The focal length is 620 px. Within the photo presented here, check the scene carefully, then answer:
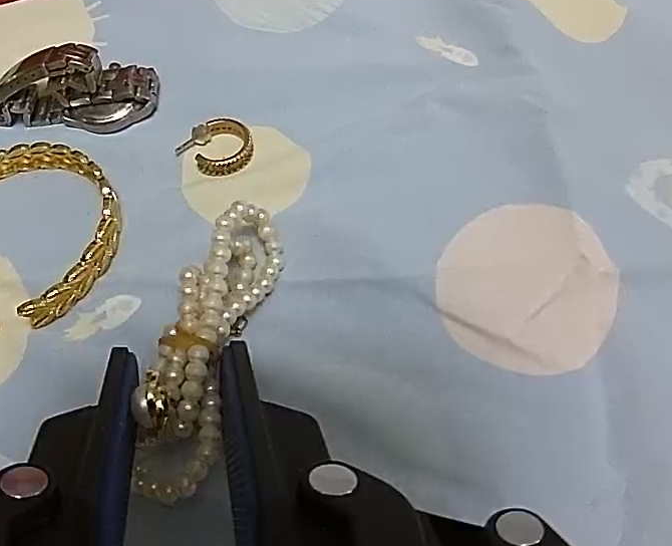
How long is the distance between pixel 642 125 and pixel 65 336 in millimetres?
172

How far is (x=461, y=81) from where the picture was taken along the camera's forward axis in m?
0.174

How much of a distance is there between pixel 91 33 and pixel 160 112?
4.7 cm

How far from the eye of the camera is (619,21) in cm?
18.8

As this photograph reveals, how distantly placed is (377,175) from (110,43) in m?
0.099

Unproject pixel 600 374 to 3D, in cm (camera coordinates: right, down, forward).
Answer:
(6.4, 2.5, 13.7)

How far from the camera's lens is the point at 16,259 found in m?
0.147

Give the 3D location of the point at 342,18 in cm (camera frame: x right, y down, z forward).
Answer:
(0.5, -8.0, 18.7)

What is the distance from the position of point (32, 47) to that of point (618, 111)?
19.3 cm

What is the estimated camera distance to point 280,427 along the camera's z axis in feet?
0.316

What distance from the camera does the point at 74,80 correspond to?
0.158m

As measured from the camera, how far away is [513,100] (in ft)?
0.560

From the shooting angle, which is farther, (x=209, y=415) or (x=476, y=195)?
(x=476, y=195)

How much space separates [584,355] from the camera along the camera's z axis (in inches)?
5.46

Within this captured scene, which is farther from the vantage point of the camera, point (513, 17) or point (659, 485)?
point (513, 17)

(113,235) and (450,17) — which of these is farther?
(450,17)

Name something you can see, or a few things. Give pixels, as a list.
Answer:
- multi-strand pearl bracelet (237, 254)

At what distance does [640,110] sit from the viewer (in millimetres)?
171
